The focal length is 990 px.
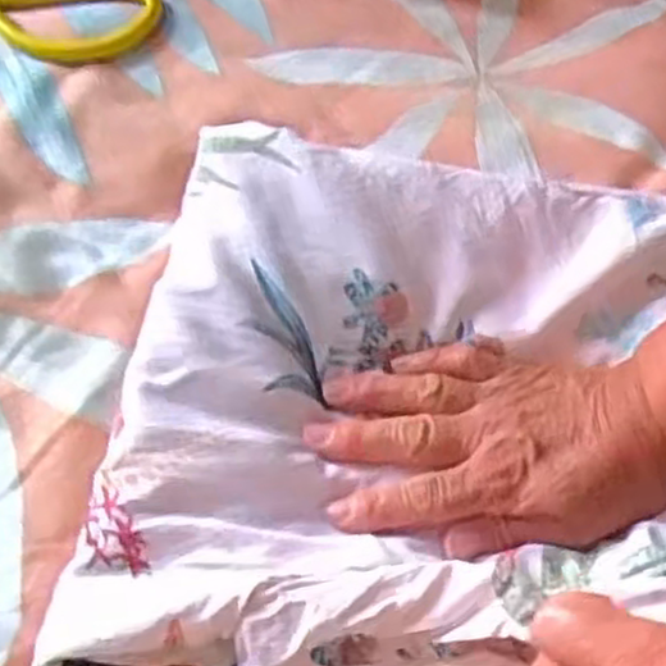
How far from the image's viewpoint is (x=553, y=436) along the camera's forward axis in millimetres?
412

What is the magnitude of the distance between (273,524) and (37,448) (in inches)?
4.51

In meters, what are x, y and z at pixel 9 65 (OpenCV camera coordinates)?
(-0.167, -0.137, 0.557)

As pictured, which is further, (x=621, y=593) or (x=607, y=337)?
(x=607, y=337)

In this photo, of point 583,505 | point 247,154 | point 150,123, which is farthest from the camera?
point 150,123

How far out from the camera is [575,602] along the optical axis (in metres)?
0.300

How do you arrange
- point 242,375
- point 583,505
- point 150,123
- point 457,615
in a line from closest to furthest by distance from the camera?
1. point 457,615
2. point 583,505
3. point 242,375
4. point 150,123

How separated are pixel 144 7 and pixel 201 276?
7.14 inches

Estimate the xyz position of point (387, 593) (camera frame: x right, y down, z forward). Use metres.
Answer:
(0.021, 0.098, 0.361)

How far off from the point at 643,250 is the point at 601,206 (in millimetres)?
35

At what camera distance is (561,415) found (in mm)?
420

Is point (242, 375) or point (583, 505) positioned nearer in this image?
point (583, 505)

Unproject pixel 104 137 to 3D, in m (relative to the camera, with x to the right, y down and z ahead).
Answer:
(-0.116, -0.099, 0.541)

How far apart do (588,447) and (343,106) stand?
9.56 inches

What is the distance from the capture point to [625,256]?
0.464 m

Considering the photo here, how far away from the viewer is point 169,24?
570mm

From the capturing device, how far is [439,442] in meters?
0.434

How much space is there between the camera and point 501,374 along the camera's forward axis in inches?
17.91

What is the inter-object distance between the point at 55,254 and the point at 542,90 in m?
0.270

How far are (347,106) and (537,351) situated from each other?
6.85 inches

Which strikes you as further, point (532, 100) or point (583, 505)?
point (532, 100)

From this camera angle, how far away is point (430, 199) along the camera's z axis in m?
0.483

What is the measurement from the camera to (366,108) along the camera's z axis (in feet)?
1.799
